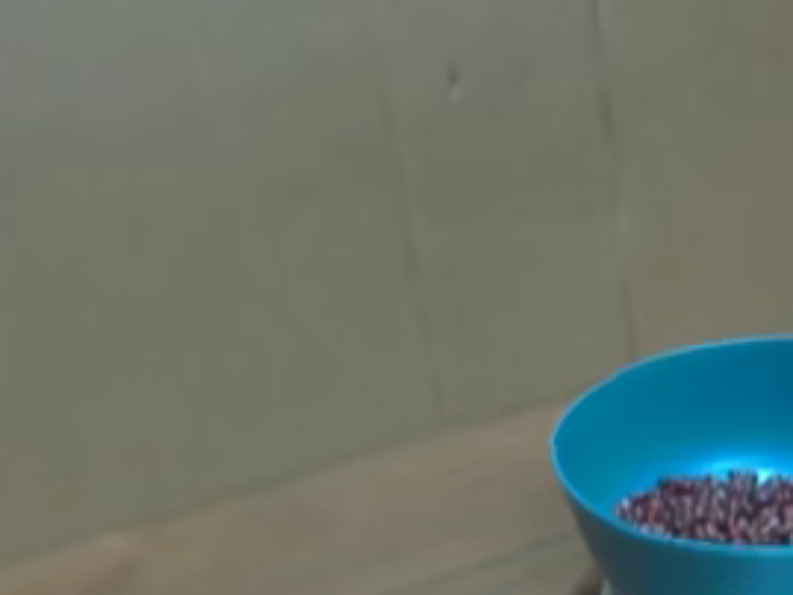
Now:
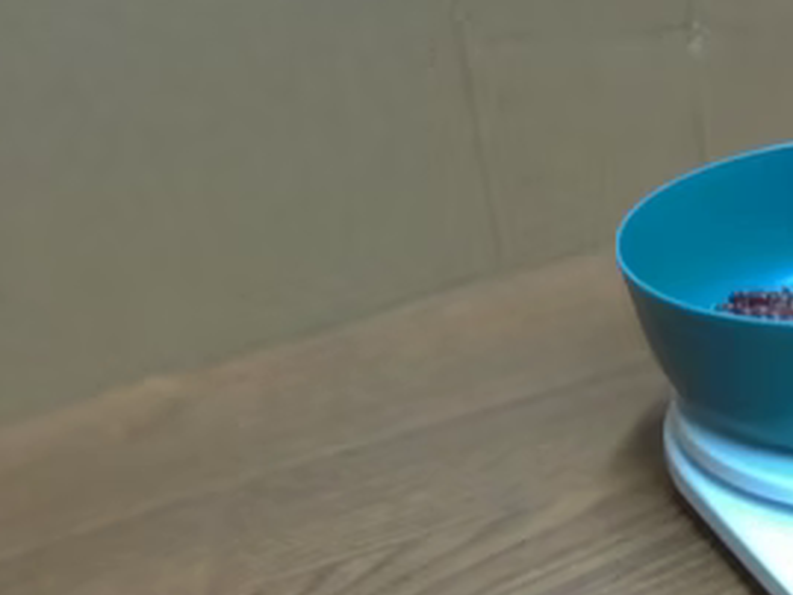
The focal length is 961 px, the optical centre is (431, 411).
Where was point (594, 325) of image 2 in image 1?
[533, 490]
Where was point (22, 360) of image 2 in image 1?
out of view
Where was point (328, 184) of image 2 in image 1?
[281, 350]
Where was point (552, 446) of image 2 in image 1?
out of view
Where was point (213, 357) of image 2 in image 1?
[167, 514]
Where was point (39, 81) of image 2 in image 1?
[6, 259]
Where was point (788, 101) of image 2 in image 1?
[708, 271]
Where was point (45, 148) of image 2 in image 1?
[9, 321]
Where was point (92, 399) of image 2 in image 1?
[46, 556]
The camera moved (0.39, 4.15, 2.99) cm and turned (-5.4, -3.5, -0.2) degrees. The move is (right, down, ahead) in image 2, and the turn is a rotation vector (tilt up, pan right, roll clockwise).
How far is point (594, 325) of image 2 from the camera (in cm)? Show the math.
Same point in image 1: (533, 490)
Lens distortion: small
Corrected for the turn = (533, 490) rotated by (5.4, 3.5, 0.2) degrees = (592, 400)
Shift in y = 400 - 325 = 75 px
Pixels from centre = 400 - 411 = -11 px
Depth = (focal length * move down - pixels from centre * move ahead) / shift = (961 * 4.15 - (-11) * 2.99) / 75 = (3988.15 - (-32.89)) / 75 = 4021.04 / 75 = 53.6 cm
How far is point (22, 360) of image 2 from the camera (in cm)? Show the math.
Same point in image 1: out of view, so can't triangulate
Depth by eye ≈ 59.2 cm
